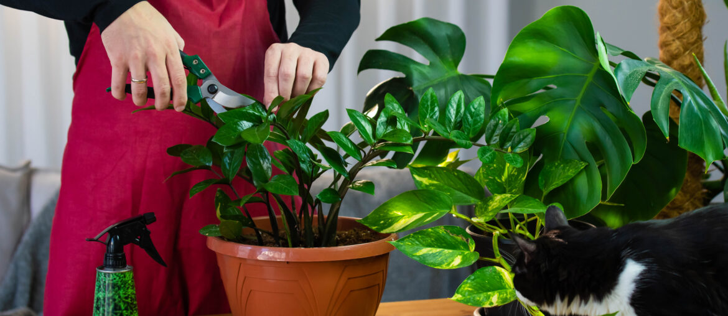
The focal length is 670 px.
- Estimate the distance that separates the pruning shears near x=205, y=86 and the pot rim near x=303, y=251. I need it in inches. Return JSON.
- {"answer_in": 9.2}
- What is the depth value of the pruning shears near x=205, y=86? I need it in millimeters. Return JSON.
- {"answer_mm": 819}
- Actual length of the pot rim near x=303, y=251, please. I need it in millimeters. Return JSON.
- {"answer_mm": 216}
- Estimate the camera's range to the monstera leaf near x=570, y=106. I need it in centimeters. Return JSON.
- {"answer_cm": 87.1}
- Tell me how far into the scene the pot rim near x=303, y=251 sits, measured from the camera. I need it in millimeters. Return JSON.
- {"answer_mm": 778}
